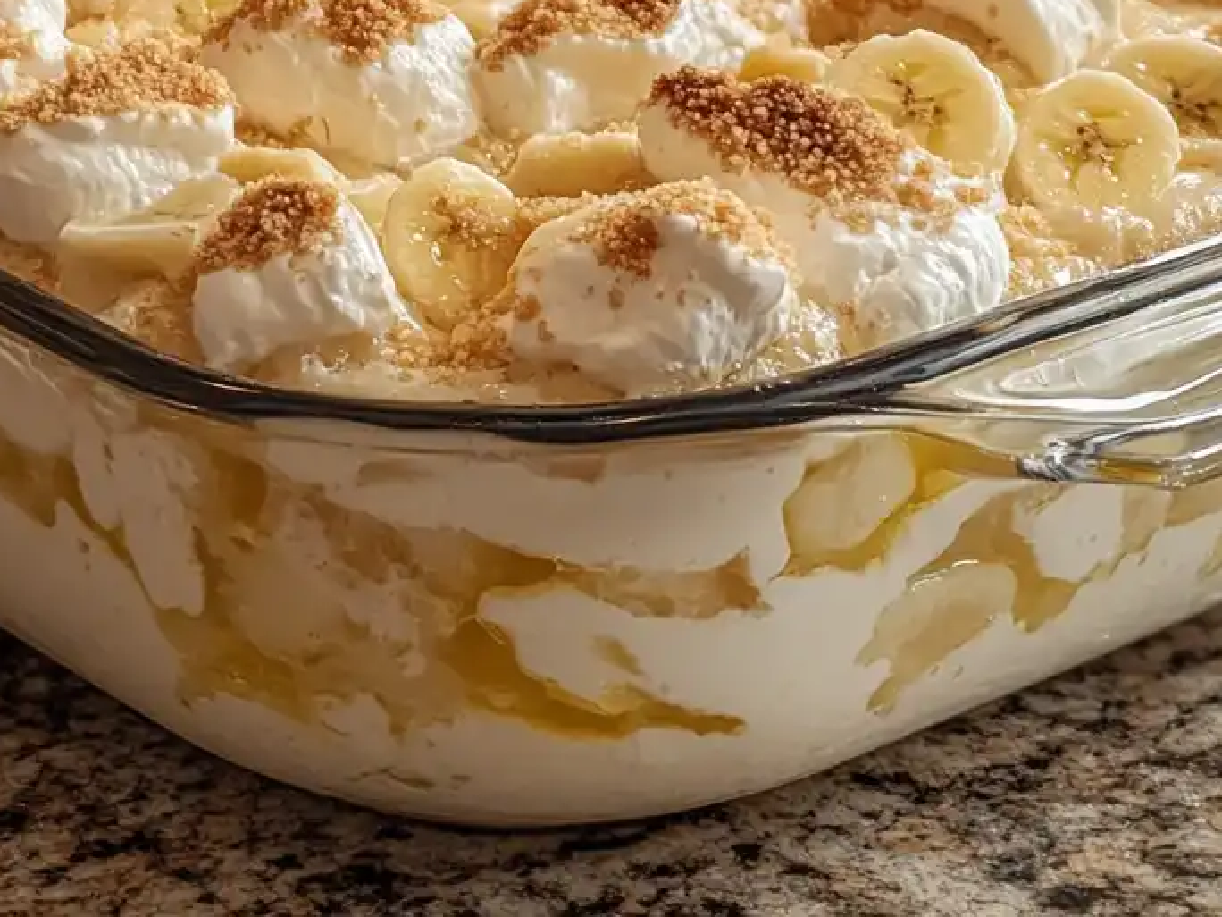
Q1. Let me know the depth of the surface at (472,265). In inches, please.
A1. About 25.3 in.

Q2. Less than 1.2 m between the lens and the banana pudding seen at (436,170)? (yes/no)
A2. Yes

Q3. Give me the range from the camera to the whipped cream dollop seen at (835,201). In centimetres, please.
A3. That's 63.0 cm.

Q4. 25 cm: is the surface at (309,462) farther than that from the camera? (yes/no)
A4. Yes

